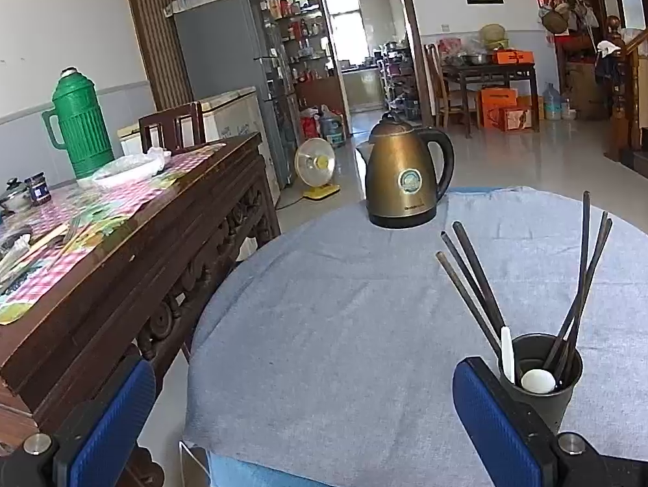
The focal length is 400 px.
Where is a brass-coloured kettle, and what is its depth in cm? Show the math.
Position in the image: (404, 194)
Edges: (382, 226), (417, 127)
Size in the image = √((417 − 382)² + (226 − 127)²) = 105 px
Physical size ≈ 22.0 cm
Depth = focal length × physical size / size in the image = 400 × 22.0 / 105 = 83.8 cm
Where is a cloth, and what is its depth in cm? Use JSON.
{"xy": [328, 349], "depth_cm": 53.3}
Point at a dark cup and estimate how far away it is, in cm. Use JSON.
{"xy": [534, 346], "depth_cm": 32.5}
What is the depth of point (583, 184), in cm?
219.9
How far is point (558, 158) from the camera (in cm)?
273.7
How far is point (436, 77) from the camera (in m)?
4.092
